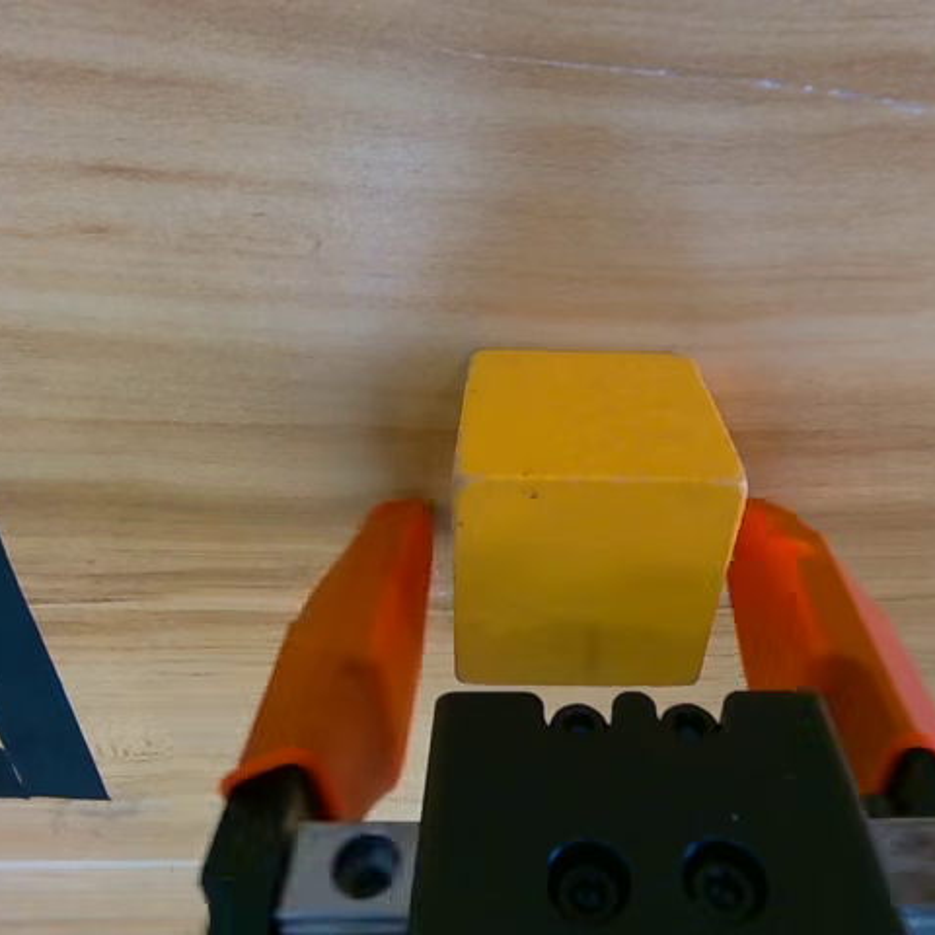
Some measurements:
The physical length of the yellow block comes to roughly 2.1 inches.
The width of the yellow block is 1.5 inches.
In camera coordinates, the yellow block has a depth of 3.9 inches.
